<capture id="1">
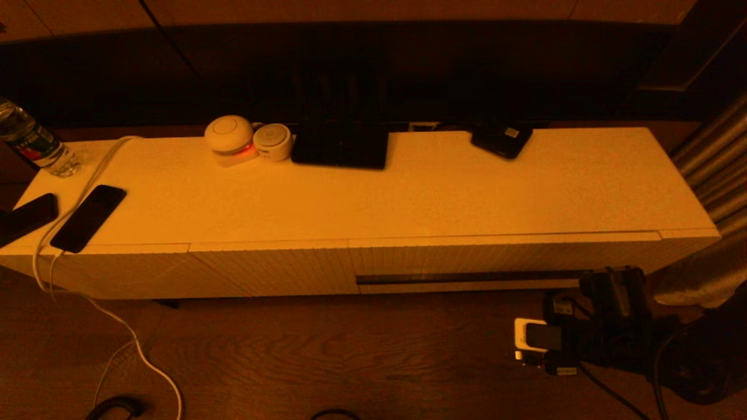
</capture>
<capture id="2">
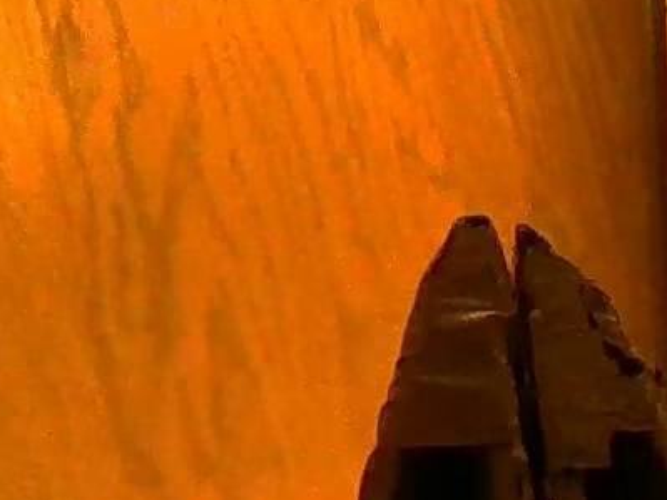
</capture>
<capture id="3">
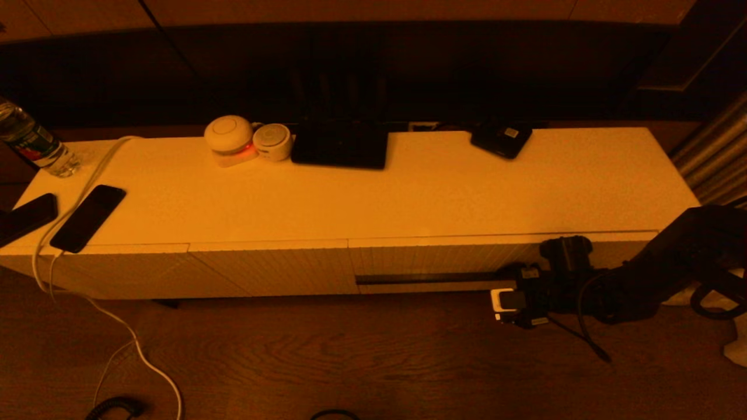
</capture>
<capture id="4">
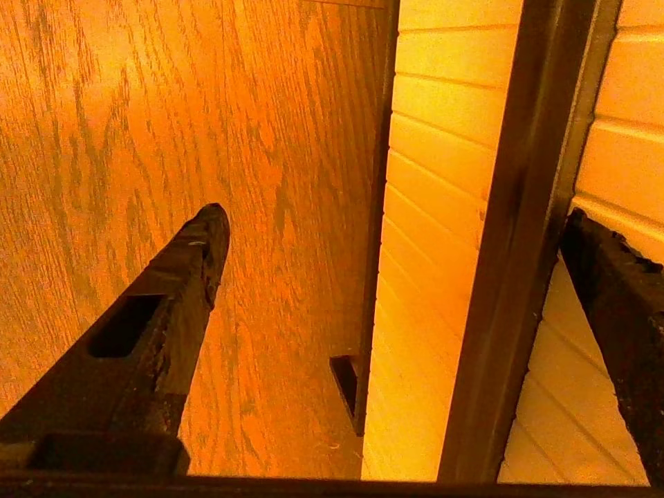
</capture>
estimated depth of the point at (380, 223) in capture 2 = 52 centimeters
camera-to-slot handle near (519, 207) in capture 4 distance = 14 centimeters
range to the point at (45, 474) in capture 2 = 50 centimeters
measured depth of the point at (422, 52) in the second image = 51 centimeters
